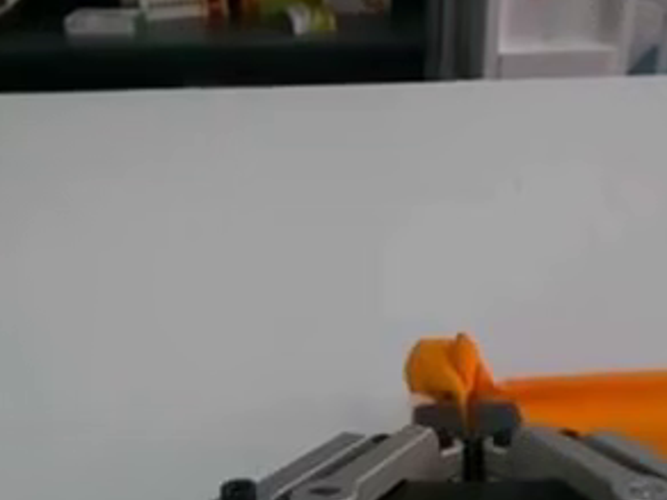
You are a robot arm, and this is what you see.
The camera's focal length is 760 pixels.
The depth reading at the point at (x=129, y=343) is 28 centimetres.
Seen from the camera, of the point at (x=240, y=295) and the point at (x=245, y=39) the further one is the point at (x=245, y=39).
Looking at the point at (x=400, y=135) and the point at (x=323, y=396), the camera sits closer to the point at (x=323, y=396).
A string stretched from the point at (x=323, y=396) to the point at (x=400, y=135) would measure 19 centimetres.
